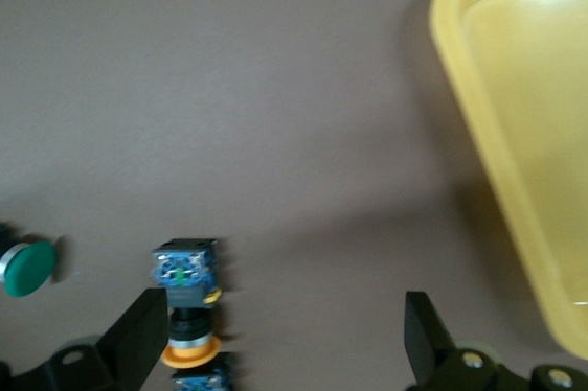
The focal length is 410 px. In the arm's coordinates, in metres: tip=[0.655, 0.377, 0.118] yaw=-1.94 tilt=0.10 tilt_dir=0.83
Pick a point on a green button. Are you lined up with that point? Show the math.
Green button: at (31, 266)
Spot straight below the gripper: (315, 223)
Offset right in the image ≈ -0.195 m
Offset up in the image ≈ -0.026 m
Image right, in the arm's axes = (cos(yaw), sin(yaw)) = (cos(-1.94), sin(-1.94)) = (-0.361, -0.933)
Image up, in the arm's axes = (-sin(yaw), cos(yaw)) = (0.933, -0.361)
Move = offset right × image right + offset up × image up = -0.195 × (-0.361, -0.933) + (-0.026) × (0.933, -0.361) = (0.046, 0.191) m
Goal = tip + move = (0.655, 0.377) + (0.046, 0.191) = (0.701, 0.568) m
Length of the move = √(0.046² + 0.191²) = 0.196 m
Lined up (within 0.02 m)? 0.196 ≥ 0.02, so no
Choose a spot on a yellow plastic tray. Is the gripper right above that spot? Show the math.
Yellow plastic tray: at (540, 15)
Spot straight below the gripper: (315, 223)
Offset right in the image ≈ 0.147 m
Offset up in the image ≈ 0.136 m
Image right, in the arm's axes = (cos(yaw), sin(yaw)) = (cos(-1.94), sin(-1.94)) = (-0.361, -0.933)
Image up, in the arm's axes = (-sin(yaw), cos(yaw)) = (0.933, -0.361)
Move = offset right × image right + offset up × image up = 0.147 × (-0.361, -0.933) + 0.136 × (0.933, -0.361) = (0.074, -0.186) m
Goal = tip + move = (0.655, 0.377) + (0.074, -0.186) = (0.729, 0.191) m
Length of the move = √(0.074² + (-0.186)²) = 0.200 m
Lined up (within 0.02 m)? 0.200 ≥ 0.02, so no
